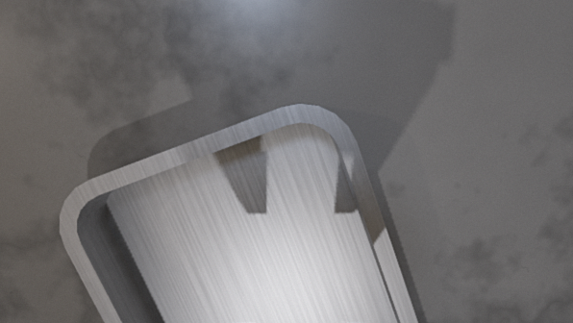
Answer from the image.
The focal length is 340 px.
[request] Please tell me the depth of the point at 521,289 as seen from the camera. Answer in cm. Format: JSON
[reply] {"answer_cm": 14.3}
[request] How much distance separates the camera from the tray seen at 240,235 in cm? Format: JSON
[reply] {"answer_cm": 13.9}
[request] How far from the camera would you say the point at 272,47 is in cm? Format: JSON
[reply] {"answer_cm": 12.8}
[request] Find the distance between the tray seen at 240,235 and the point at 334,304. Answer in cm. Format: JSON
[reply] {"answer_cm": 5.0}
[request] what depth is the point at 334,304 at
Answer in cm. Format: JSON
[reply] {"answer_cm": 14.4}
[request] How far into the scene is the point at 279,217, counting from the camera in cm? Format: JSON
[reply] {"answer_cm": 13.7}
